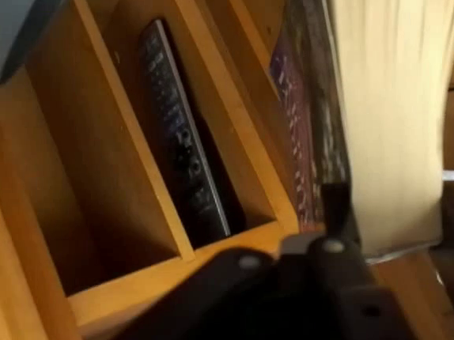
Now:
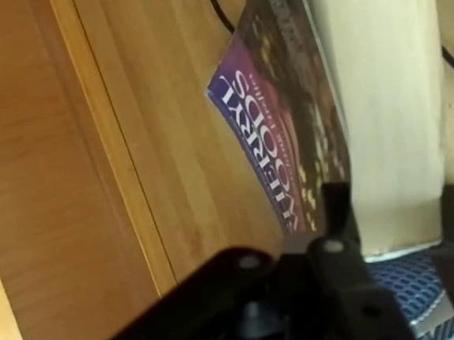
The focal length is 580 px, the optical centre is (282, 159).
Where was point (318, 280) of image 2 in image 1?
on the gripper
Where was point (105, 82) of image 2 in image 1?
hidden
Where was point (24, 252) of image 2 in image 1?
hidden
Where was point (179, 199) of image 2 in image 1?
hidden
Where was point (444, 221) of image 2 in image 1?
on the gripper
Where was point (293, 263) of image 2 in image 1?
on the gripper
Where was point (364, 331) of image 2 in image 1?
on the gripper
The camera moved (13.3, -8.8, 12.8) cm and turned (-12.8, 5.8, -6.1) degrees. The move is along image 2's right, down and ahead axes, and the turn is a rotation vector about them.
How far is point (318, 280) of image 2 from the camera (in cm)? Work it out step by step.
Match in image 1: it moves with the camera, so can't triangulate
Depth ~ 11.2 cm
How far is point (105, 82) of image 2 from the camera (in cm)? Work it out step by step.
Match in image 1: hidden, so can't triangulate
Depth ~ 48.1 cm
